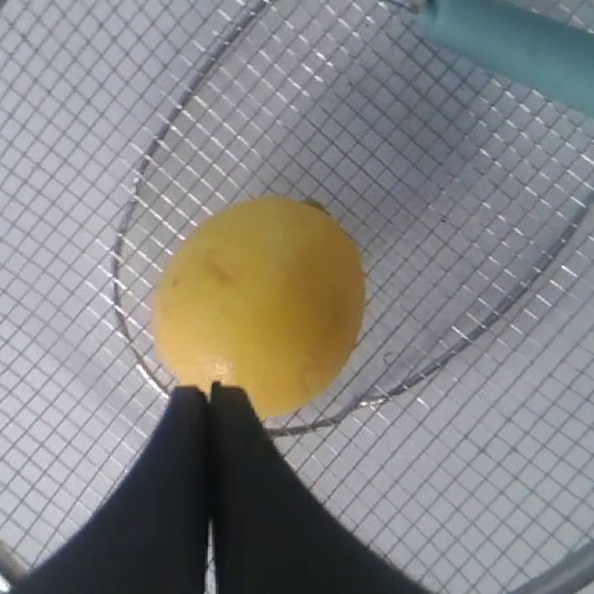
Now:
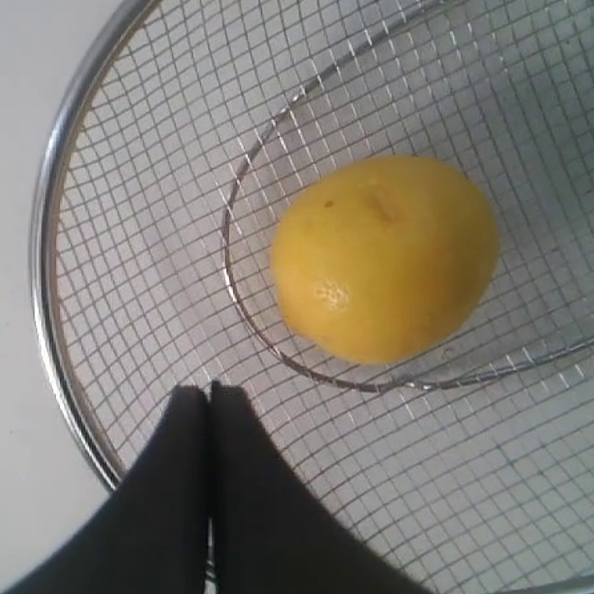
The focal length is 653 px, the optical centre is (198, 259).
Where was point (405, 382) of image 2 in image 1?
[357, 403]
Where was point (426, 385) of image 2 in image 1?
[378, 399]
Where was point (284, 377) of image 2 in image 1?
hidden
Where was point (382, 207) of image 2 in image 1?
[222, 267]
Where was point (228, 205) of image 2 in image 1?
[112, 302]
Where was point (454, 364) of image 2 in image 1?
[395, 368]
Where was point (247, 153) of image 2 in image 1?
[110, 247]
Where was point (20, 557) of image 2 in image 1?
out of view
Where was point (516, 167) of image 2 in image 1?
[369, 159]
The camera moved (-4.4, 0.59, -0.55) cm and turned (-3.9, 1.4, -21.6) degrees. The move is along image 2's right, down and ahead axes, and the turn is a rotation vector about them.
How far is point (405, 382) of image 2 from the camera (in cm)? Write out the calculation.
Same point in image 1: (357, 403)
Lens distortion: small
With the camera's turn undone = (357, 403) rotated by (3.9, -1.4, 21.6) degrees = (284, 402)
Disparity in x = 284 - 405 = -121 px
Pixels from centre = 284 - 198 = 86 px
Depth = (focal length * move right - pixels from centre * move ahead) / disparity = (653 * (-4.4) - 86 * (-0.55)) / (-121) = (-2873.2 - (-47.3)) / (-121) = -2825.9 / (-121) = 23.4 cm
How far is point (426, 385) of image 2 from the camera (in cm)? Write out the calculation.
Same point in image 1: (378, 399)
Lens distortion: small
With the camera's turn undone = (378, 399) rotated by (3.9, -1.4, 21.6) degrees = (304, 406)
Disparity in x = 304 - 426 = -122 px
Pixels from centre = 304 - 198 = 106 px
Depth = (focal length * move right - pixels from centre * move ahead) / disparity = (653 * (-4.4) - 106 * (-0.55)) / (-122) = (-2873.2 - (-58.3)) / (-122) = -2814.9 / (-122) = 23.1 cm
